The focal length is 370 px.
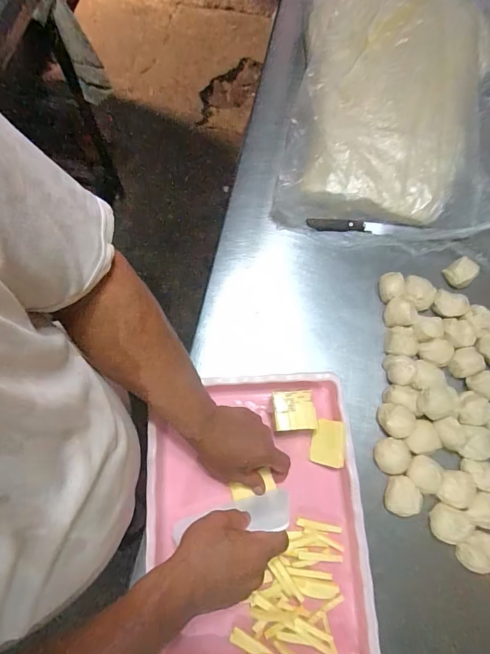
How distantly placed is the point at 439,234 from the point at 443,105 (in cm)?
23.3

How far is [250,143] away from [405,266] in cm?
35.3

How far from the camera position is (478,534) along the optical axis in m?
0.490

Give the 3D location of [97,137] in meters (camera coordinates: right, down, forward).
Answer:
(-0.486, -0.619, 1.214)

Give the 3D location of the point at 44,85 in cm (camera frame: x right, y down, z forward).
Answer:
(-57.8, -69.2, 106.3)

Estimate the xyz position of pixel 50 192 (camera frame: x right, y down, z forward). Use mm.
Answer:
(-131, -89, 246)

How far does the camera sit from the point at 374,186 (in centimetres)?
59.1

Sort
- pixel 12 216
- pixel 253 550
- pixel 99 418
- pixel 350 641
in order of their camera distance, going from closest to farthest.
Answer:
pixel 12 216
pixel 99 418
pixel 253 550
pixel 350 641

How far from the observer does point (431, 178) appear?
60.3cm

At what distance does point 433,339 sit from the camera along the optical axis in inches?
21.61

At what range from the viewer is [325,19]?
2.287 ft

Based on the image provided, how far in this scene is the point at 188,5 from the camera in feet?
6.310

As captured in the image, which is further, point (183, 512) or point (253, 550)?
point (183, 512)

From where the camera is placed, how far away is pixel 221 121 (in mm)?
1806

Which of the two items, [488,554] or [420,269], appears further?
[420,269]

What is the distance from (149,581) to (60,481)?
0.150 metres

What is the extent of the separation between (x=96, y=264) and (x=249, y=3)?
80.39 inches

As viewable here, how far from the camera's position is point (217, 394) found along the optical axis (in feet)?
1.760

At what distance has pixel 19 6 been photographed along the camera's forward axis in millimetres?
830

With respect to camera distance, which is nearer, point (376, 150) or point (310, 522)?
point (310, 522)

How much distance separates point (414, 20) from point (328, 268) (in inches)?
19.60

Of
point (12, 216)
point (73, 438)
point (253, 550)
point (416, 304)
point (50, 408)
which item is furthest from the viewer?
point (416, 304)

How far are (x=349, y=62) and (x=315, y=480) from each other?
703mm
